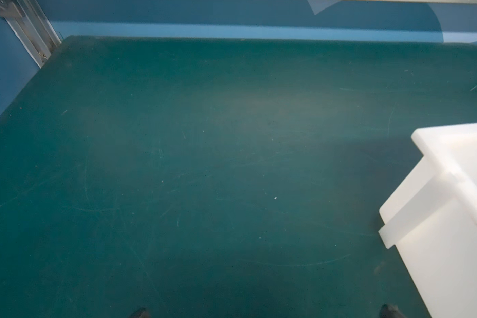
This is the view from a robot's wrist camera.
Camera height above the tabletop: 167 millimetres.
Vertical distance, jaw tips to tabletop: 61 millimetres.
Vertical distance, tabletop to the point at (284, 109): 0 millimetres.
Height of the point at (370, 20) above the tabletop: 25 millimetres.
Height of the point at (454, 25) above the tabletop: 21 millimetres.
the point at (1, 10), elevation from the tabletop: 32 millimetres.
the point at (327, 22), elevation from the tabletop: 20 millimetres.
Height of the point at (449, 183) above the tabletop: 76 millimetres.
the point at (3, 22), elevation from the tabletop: 19 millimetres.
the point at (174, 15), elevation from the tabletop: 23 millimetres.
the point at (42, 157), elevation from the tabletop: 0 millimetres.
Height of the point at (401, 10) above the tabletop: 37 millimetres.
